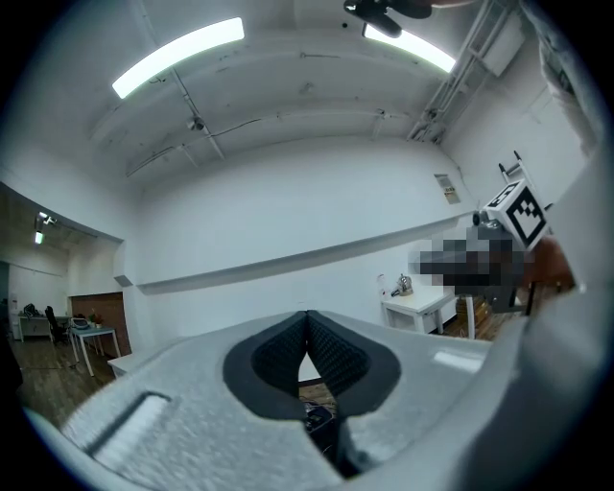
<question>Camera distance of pixel <291, 220>?</question>
<answer>Roughly 5.0 ft</answer>
<question>Camera-to-pixel <408, 224> range?</question>
<answer>Roughly 5.1 ft</answer>
<question>Checking: how far is pixel <268, 295> from my camera right now?</question>
<answer>Roughly 4.8 ft</answer>
<question>Quick one: depth of pixel <242, 305>?</question>
<answer>Roughly 4.7 ft</answer>
<question>So how far away from us is pixel <238, 165> in this picture?</question>
<answer>Roughly 5.5 ft</answer>
<question>In this photo, does pixel <365, 212> lie less than 2 ft from the point the shot was taken from?</question>
<answer>Nope</answer>
<question>Pixel <353, 263> — depth?</question>
<answer>Roughly 5.2 ft</answer>
